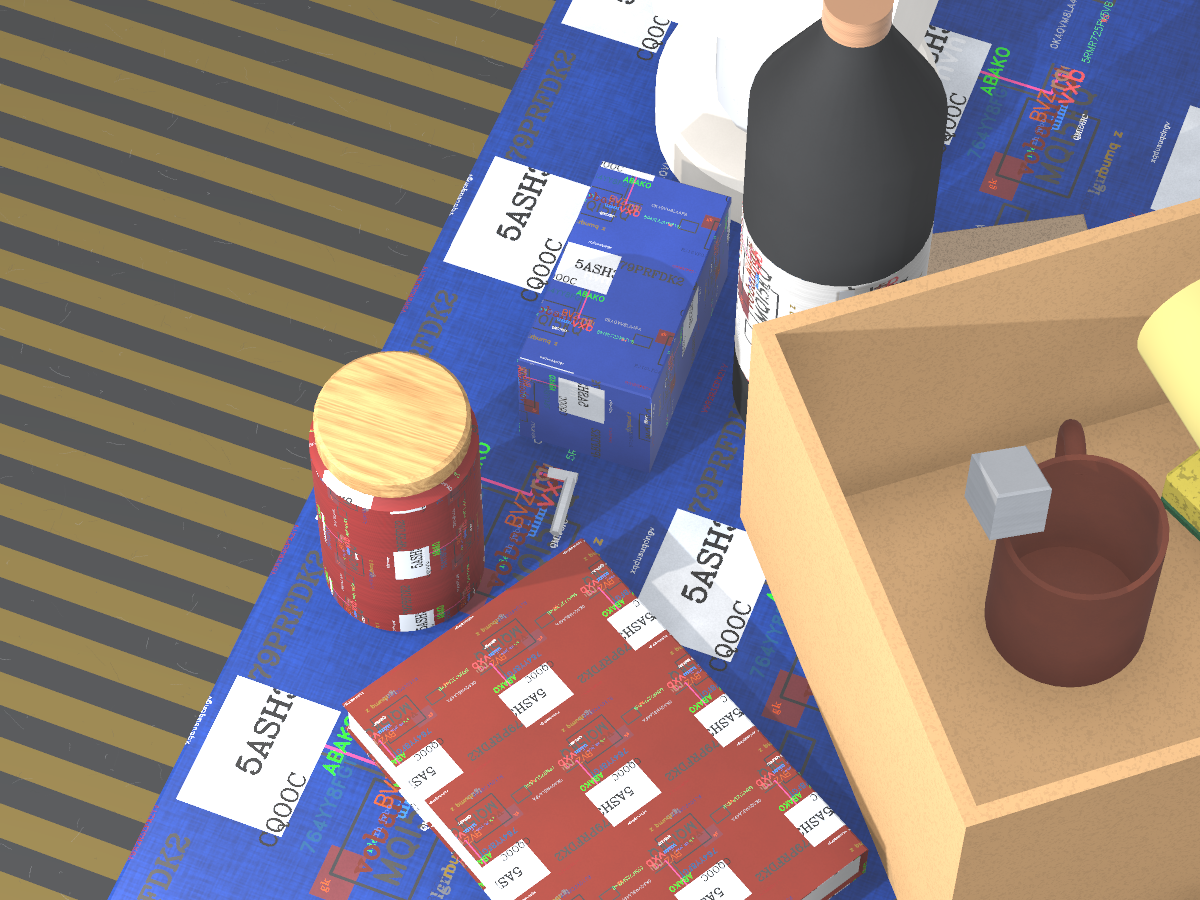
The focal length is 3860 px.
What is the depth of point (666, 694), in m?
1.783
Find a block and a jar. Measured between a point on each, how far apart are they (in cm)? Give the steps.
Block: at (1007, 492), depth ≈ 172.4 cm
Jar: at (398, 491), depth ≈ 171.7 cm
Offset in the image plane ≈ 27.2 cm
Depth offset = 172.4 − 171.7 = 0.7 cm
Total distance = √(offset in the image plane² + depth offset²) = √(27.2² + 0.7²) = 27.2 cm
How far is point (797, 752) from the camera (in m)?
1.796
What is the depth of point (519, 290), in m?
1.929
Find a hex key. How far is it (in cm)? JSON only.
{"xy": [564, 497], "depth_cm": 186.1}
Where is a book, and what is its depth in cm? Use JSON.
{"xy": [594, 756], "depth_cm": 176.7}
